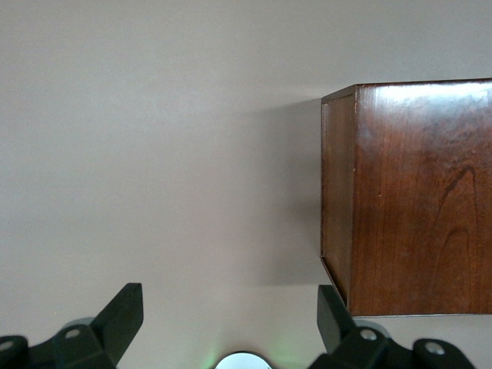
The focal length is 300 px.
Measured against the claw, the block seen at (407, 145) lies right.
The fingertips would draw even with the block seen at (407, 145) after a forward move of 10 in.
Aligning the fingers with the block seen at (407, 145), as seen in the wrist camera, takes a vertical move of 4 in up.
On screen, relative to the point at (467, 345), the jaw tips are higher.
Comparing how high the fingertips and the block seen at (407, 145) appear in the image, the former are lower.
